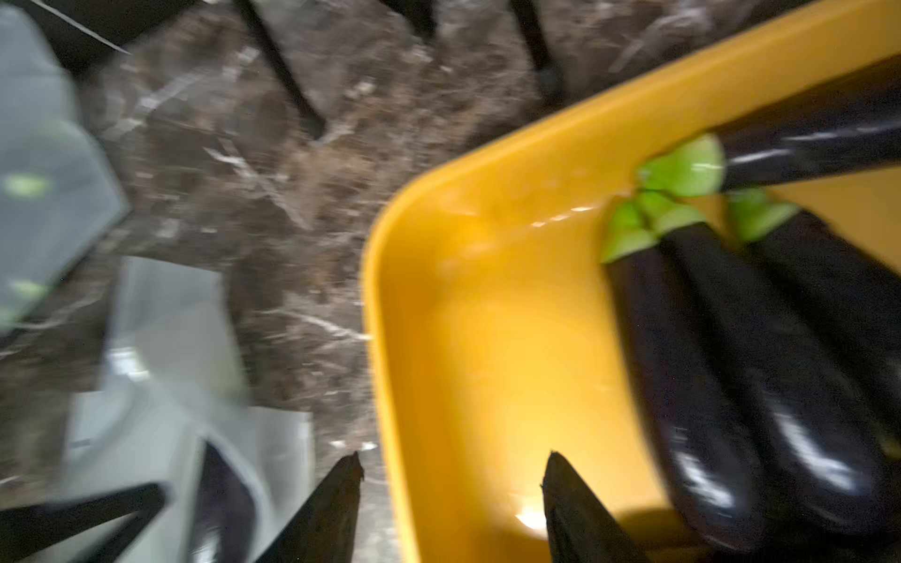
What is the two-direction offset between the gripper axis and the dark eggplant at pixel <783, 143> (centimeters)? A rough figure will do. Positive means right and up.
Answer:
+15, +8
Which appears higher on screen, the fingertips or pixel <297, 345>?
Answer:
pixel <297, 345>
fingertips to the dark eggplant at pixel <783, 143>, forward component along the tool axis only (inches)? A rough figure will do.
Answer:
4
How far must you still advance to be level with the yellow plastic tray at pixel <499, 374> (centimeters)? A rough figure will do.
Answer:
10
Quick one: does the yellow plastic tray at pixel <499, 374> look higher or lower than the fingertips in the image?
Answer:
higher
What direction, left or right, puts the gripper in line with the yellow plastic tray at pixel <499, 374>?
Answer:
right
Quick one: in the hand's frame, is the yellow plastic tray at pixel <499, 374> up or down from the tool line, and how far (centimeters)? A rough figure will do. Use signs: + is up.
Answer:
-5
